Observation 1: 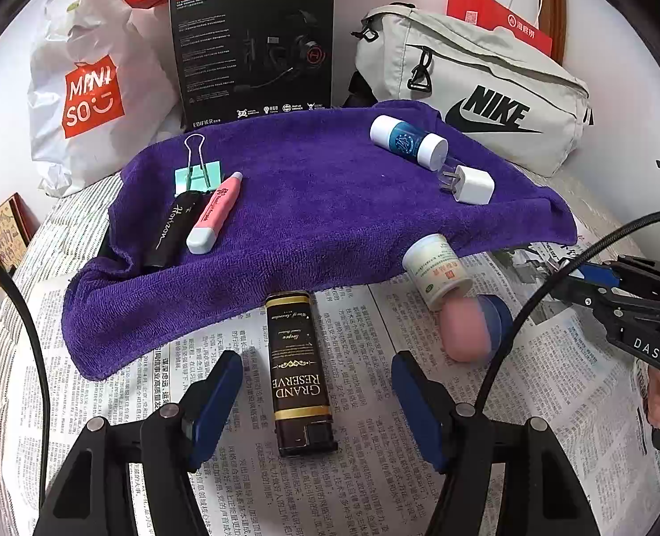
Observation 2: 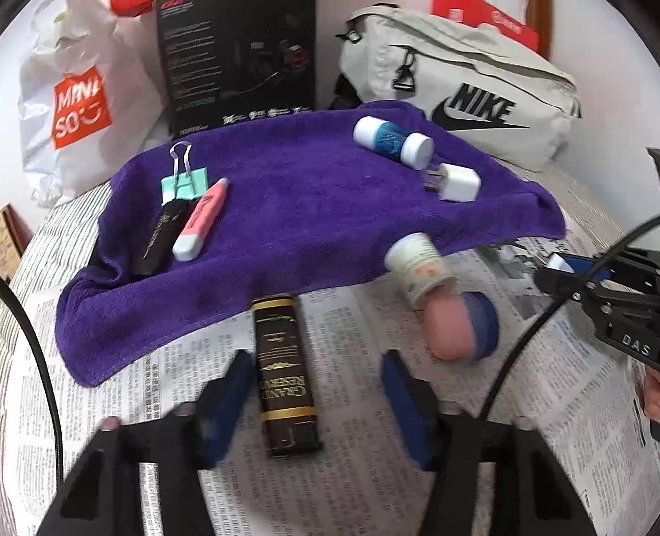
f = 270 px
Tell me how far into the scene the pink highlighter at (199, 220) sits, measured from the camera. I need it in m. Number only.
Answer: 0.167
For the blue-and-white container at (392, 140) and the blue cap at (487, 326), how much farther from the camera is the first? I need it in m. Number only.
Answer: 0.120
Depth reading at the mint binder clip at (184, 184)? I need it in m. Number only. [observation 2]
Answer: 0.198
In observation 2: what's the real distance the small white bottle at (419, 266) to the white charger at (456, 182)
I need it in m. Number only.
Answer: 0.110
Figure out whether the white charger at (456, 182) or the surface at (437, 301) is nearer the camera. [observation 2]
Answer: surface at (437, 301)
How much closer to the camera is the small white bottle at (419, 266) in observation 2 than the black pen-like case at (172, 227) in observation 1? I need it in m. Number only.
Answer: 0.028
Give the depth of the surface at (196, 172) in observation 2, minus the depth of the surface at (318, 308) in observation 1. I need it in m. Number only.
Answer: 0.060
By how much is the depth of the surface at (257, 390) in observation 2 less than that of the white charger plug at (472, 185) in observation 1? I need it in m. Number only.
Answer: 0.081
